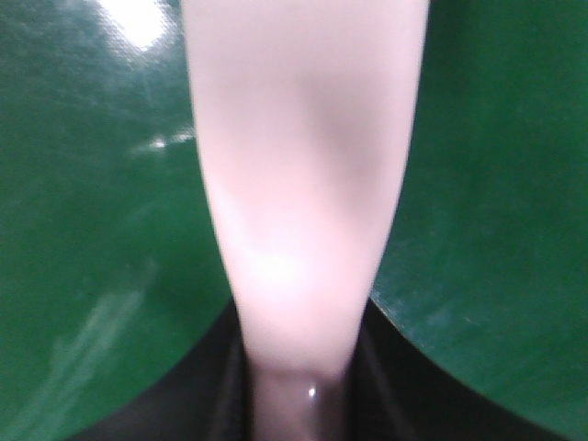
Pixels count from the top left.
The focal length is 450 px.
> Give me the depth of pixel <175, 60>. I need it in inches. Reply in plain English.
Pixel <175, 60> has a depth from the camera of 5.2 in.
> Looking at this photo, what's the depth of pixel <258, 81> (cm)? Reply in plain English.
Pixel <258, 81> lies at roughly 8.2 cm from the camera.
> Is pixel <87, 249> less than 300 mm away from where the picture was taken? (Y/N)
Y
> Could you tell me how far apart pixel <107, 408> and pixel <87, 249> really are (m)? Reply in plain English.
The distance separating pixel <107, 408> and pixel <87, 249> is roughly 0.073 m.
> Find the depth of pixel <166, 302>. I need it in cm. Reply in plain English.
Along the camera's viewing axis, pixel <166, 302> is 16.6 cm out.
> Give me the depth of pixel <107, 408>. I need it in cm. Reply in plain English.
Pixel <107, 408> sits 18.6 cm from the camera.
